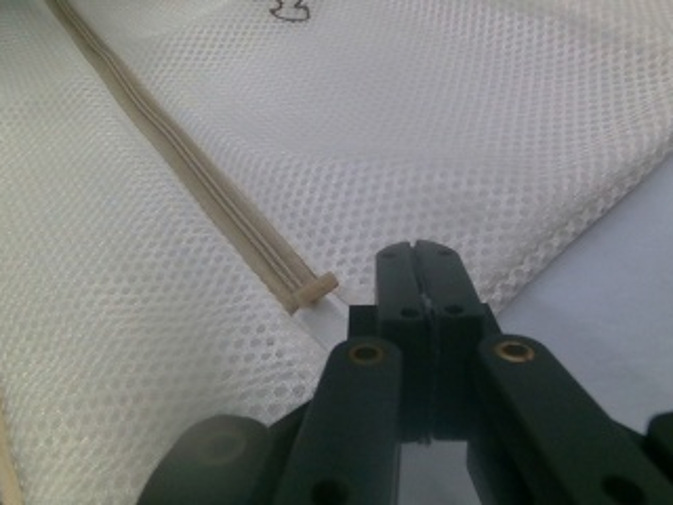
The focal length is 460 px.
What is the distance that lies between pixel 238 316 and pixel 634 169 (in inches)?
5.27

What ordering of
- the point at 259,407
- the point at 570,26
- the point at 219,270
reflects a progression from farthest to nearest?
the point at 570,26 → the point at 219,270 → the point at 259,407

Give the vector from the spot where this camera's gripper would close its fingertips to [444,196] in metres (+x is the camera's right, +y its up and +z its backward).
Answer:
(0.017, 0.027, -0.034)

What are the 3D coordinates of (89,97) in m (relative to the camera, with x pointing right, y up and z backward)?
(-0.120, 0.075, -0.231)

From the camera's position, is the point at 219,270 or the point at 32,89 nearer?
the point at 219,270

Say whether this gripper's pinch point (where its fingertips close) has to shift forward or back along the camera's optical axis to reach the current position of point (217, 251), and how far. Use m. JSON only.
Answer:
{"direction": "forward", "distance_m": 0.034}

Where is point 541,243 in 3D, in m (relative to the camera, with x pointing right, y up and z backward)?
(0.058, 0.003, -0.125)

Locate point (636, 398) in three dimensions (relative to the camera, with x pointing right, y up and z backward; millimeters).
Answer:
(81, -40, -117)

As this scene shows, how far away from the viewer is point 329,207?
15.5 centimetres

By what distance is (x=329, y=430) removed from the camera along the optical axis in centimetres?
5.7

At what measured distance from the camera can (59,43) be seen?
26.9cm

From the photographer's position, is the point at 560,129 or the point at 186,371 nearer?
the point at 186,371

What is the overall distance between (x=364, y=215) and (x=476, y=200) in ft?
0.117

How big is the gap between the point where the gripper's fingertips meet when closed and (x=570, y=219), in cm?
5.9

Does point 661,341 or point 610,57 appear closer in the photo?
point 661,341

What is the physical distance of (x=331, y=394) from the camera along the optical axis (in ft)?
0.207

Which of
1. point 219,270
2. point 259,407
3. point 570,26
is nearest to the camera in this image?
point 259,407

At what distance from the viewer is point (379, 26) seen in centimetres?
22.9

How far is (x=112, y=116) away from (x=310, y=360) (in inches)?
6.84

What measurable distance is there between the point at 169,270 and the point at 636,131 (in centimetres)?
16.3

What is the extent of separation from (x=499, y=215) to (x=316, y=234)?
0.057m

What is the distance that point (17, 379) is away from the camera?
0.396 feet

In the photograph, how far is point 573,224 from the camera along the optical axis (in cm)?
12.9

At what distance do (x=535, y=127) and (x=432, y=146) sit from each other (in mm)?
39

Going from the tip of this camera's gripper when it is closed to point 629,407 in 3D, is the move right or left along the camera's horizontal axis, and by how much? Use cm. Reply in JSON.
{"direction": "right", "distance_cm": 6.1}

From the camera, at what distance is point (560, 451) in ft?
0.163

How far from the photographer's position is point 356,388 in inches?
2.51
